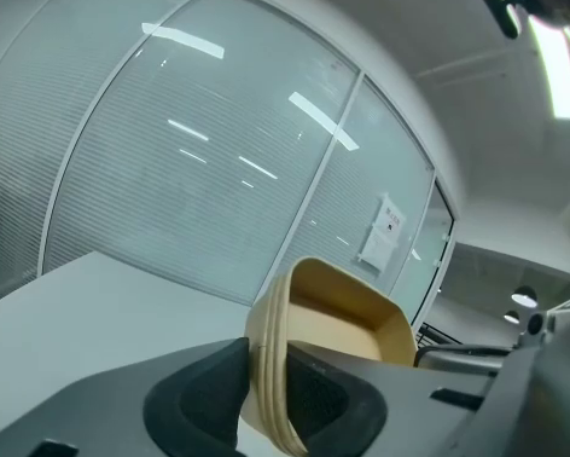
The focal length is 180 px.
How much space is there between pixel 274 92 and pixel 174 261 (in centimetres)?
92.7

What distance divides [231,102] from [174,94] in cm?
24.8

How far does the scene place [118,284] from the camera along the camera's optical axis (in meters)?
0.433

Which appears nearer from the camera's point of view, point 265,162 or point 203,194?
point 203,194

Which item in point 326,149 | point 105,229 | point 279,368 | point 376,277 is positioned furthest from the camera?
point 376,277

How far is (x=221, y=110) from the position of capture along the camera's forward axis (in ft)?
2.325

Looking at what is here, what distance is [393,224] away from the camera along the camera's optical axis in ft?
4.130

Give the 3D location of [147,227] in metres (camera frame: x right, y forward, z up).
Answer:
(-0.560, 0.624, 0.017)

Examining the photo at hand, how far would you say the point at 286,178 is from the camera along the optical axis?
878 mm

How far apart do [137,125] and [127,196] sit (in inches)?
11.93

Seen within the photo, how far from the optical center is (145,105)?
56.2 cm

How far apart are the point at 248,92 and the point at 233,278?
2.891ft

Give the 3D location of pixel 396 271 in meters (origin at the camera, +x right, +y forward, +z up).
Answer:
(0.912, 1.362, -0.322)

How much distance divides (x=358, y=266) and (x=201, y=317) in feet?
3.244

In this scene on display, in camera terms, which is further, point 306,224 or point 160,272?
point 306,224

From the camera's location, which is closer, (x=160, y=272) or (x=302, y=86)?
(x=160, y=272)

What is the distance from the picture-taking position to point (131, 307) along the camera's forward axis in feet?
1.240

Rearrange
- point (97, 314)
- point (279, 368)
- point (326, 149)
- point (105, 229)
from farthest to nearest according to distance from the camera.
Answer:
point (326, 149), point (105, 229), point (97, 314), point (279, 368)

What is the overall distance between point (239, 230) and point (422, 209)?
1531 mm

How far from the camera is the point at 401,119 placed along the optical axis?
1216mm

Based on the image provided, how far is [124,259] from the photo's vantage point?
0.583 metres

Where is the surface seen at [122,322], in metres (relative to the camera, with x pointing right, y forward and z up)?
(-0.406, 0.310, -0.229)

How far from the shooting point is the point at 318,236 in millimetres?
992
